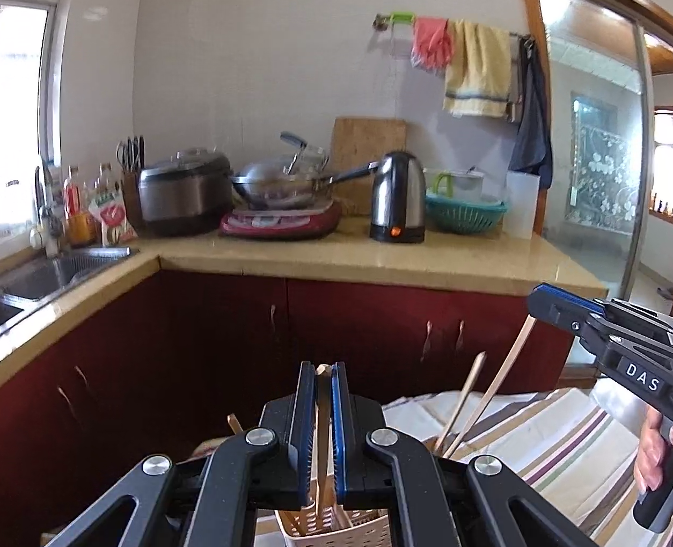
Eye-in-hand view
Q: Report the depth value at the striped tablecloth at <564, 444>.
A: 42.5 cm
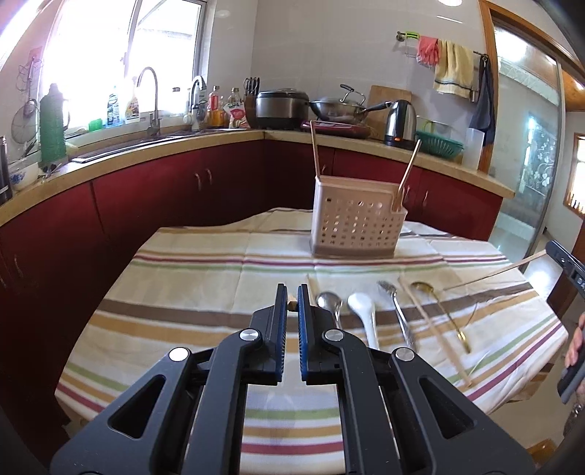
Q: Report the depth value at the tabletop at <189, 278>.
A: 35.8 cm
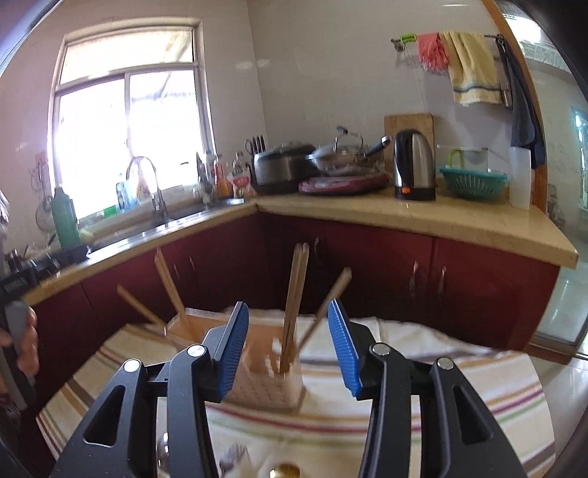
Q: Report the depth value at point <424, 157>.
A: 56.0 cm
